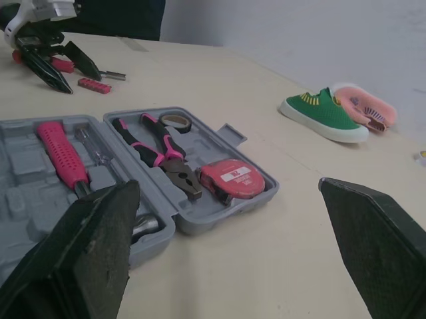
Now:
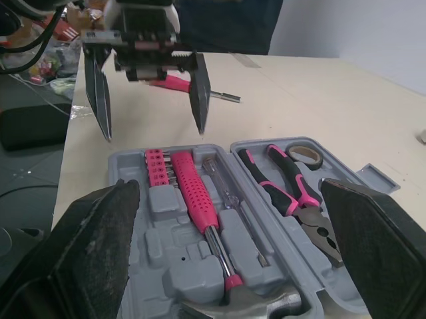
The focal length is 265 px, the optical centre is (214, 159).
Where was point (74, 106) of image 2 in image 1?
out of view
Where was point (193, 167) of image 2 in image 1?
[63, 135]
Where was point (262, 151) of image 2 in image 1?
[137, 120]
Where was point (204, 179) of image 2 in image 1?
[75, 145]
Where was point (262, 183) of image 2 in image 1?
[133, 144]
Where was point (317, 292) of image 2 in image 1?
[172, 216]
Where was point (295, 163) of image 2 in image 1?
[165, 127]
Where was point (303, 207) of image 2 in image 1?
[168, 159]
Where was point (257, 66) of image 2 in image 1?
[144, 50]
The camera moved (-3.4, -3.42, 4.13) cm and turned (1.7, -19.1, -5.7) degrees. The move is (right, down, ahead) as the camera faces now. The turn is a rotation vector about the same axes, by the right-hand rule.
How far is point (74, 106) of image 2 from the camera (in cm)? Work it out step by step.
Same point in image 1: out of view, so can't triangulate
Depth by eye ≈ 37.0 cm
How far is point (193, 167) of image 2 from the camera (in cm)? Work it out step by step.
Same point in image 1: (63, 135)
Lens distortion: small
Corrected for the turn = (63, 135) rotated by (-1.7, 19.1, 5.7) degrees = (167, 136)
Shift in y = 136 - 167 = -31 px
Pixels from centre = 136 - 159 = -23 px
Depth = (focal length * move down - pixels from centre * move ahead) / shift = (265 * (-3.42) - (-23) * 4.13) / (-31) = (-906.3 - (-94.99)) / (-31) = -811.31 / (-31) = 26.2 cm
